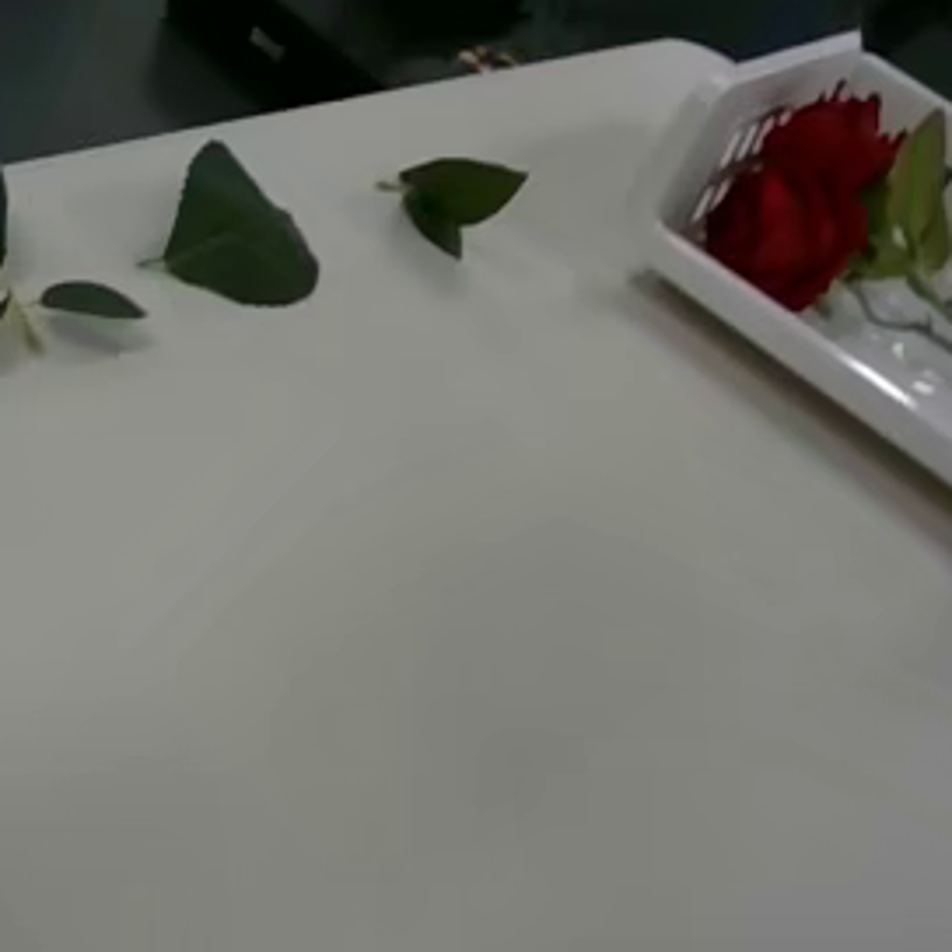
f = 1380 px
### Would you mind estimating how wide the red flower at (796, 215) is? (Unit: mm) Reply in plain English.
The physical width of the red flower at (796, 215) comes out to 86 millimetres.

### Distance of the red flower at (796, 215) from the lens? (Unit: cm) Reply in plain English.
In this image, the depth of the red flower at (796, 215) is roughly 79.7 centimetres.

